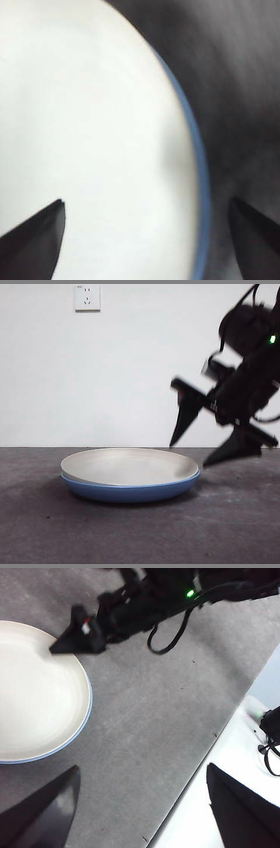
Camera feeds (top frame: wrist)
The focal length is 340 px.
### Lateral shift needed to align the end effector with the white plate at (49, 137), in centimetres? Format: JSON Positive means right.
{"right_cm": -5.8}

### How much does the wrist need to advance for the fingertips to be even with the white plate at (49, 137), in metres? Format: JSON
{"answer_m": 0.084}

